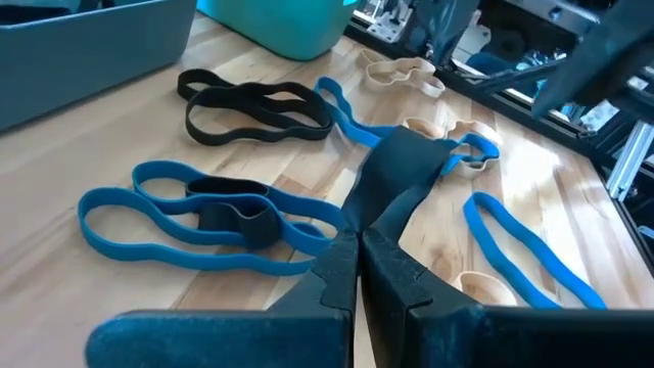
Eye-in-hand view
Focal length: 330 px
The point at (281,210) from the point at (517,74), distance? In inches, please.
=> Close to 19.5 inches.
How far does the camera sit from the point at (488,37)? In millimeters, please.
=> Its depth is about 201 millimeters.
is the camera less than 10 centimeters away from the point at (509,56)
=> No
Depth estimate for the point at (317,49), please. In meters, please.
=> About 0.448 meters.
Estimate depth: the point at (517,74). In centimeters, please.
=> Roughly 53.8 centimeters.
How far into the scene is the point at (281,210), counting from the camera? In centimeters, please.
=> 24.5 centimeters.
